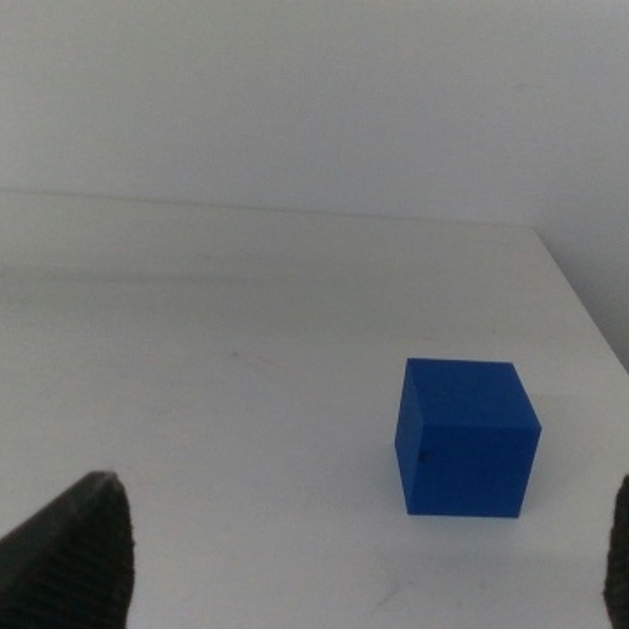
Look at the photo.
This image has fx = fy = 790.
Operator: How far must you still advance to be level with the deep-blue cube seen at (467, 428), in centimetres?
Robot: 18.6 cm
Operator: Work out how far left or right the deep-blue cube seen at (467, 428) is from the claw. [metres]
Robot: right: 0.049 m
